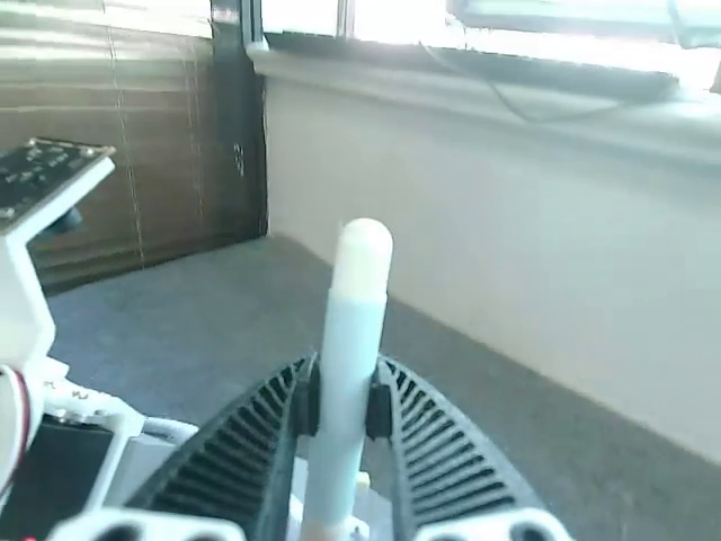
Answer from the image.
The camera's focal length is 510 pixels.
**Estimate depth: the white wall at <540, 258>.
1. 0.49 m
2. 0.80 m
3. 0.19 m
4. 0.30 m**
1.

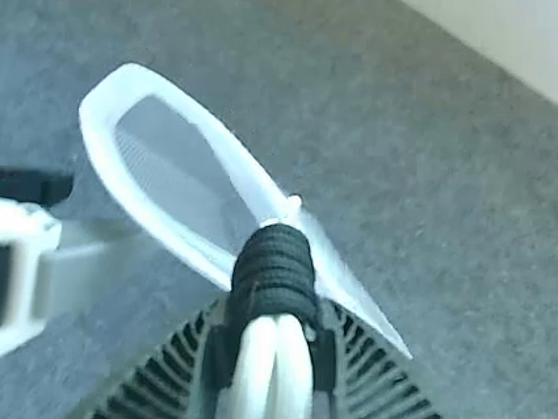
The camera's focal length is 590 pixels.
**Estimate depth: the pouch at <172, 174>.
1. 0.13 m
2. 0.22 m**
2.

